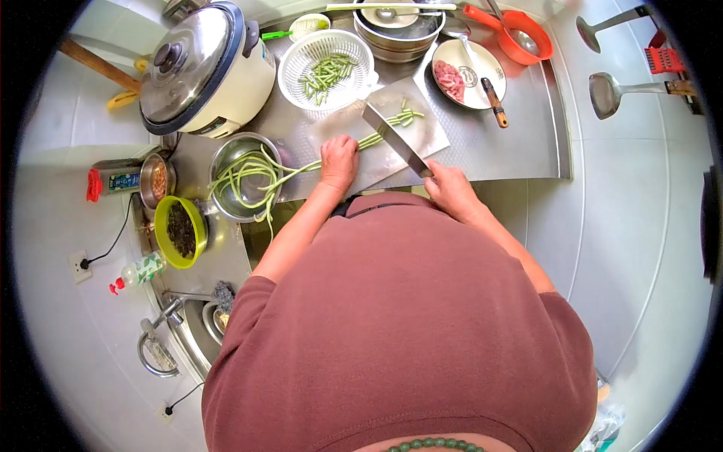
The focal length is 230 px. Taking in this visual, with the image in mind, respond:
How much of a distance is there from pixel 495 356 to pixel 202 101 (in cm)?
50.7

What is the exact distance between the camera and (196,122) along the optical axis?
1.120ft

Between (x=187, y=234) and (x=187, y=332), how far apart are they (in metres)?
0.523

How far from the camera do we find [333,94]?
0.485 m

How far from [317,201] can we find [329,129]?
19.6 cm

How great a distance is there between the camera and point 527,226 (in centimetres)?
74.9

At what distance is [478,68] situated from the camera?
417 millimetres

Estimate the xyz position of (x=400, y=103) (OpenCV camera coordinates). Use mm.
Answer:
(78, -283, 481)

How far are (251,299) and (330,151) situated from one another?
0.309 m

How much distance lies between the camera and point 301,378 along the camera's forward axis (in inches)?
5.62

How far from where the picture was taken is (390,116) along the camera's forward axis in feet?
1.612

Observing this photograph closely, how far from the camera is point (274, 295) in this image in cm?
22.3

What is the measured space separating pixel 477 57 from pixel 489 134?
20.8cm

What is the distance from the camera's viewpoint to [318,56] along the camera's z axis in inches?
18.16

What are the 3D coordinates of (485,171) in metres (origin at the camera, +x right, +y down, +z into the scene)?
(0.301, -0.138, 0.527)

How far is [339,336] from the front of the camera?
0.169m

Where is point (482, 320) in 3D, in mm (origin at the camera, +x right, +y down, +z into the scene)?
(95, 78, 163)
